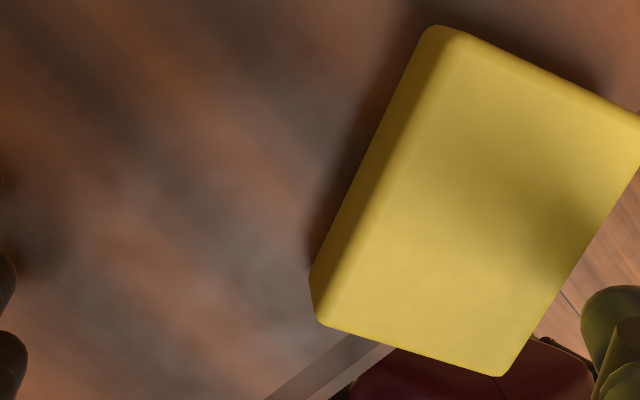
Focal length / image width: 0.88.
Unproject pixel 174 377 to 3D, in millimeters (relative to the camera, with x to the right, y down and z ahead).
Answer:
(-45, 55, 176)

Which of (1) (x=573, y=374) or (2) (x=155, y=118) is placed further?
(1) (x=573, y=374)

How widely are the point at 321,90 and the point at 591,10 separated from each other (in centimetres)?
7.3

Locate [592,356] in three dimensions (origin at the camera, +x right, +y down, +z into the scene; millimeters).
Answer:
(60, 35, 126)

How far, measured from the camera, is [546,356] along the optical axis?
0.563 meters

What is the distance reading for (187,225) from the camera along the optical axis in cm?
15.8

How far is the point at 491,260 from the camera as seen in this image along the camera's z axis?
0.471ft

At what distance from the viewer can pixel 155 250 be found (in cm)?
15.9

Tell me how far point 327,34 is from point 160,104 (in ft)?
0.150

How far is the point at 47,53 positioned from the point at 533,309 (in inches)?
5.47

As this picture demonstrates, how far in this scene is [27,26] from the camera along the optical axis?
5.27 inches

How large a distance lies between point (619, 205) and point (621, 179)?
101.3 cm

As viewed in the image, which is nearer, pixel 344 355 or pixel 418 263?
pixel 418 263

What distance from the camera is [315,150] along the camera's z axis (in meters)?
0.154

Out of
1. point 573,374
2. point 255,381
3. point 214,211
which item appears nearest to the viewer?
point 214,211

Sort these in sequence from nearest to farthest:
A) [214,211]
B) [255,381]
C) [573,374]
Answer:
[214,211] < [255,381] < [573,374]

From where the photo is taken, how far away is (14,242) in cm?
15.4

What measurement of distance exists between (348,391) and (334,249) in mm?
439

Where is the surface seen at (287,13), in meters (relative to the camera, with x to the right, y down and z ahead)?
(-0.008, -0.046, 0.139)

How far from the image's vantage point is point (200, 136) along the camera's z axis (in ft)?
0.487

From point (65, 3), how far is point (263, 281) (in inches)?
3.50

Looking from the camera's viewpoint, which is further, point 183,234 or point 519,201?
point 183,234

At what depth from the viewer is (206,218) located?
6.20 inches
